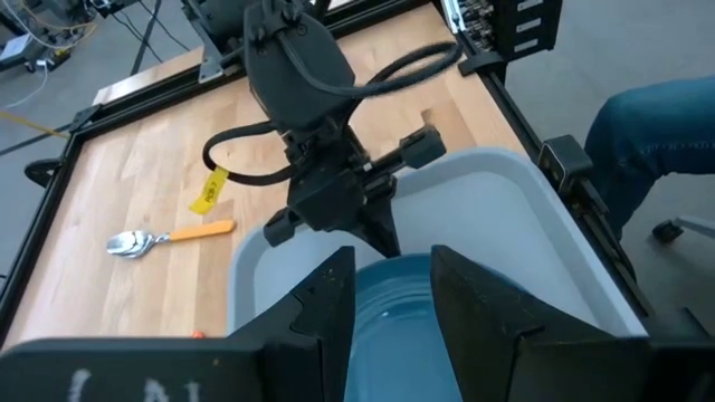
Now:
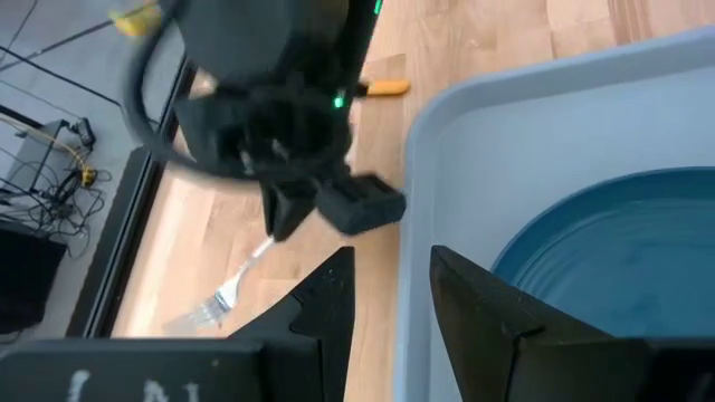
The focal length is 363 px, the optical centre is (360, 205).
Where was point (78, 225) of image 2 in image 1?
out of view
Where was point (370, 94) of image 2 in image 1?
[206, 234]
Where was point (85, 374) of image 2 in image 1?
on the gripper
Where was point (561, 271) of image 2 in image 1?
hidden
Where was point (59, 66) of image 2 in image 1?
out of view
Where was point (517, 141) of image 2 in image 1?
[310, 257]
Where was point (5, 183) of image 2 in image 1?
out of view
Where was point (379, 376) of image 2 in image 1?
out of view
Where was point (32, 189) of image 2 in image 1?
out of view
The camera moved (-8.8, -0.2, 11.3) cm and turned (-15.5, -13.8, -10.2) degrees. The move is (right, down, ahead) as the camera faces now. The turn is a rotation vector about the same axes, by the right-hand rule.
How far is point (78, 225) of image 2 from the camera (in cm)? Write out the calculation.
Same point in image 1: out of view, so can't triangulate
Estimated depth ≈ 215.5 cm
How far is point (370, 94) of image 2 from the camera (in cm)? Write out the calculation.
Same point in image 1: (206, 234)
Lens distortion: small
With the camera's turn undone = (206, 234) rotated by (15.5, 13.8, 10.2) degrees = (305, 117)
Shift in x = 305 − 370 = -65 px
Pixels from centre = 305 − 360 = -55 px
Depth = (focal length × move right − pixels from centre × move ahead) ÷ shift = (363 × (-8.8) − (-55) × 11.3) ÷ (-65) = (-3194.4 − (-621.5)) ÷ (-65) = -2572.9 ÷ (-65) = 39.6 cm
